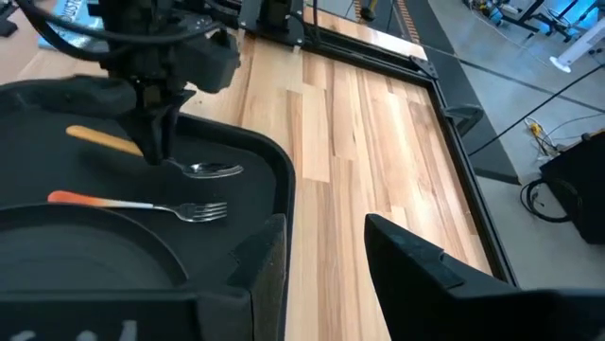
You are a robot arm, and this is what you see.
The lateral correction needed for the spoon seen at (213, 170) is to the left.
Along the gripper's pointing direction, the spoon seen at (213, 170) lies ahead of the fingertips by 10.6 inches.
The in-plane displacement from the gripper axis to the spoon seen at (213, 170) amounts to 4.8 inches left and 3.1 inches down.
